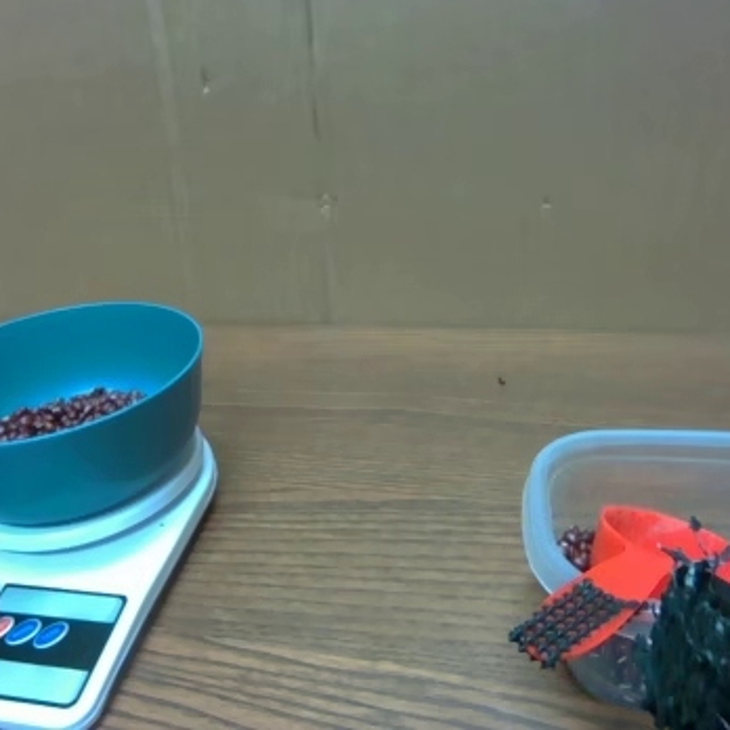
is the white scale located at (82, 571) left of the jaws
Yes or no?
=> yes
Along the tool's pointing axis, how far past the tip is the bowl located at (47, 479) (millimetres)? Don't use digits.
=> one hundred ninety millimetres
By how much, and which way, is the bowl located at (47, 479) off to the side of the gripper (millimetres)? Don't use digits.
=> one hundred thirty-four millimetres left
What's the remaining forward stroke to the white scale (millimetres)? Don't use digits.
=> one hundred eighty-nine millimetres
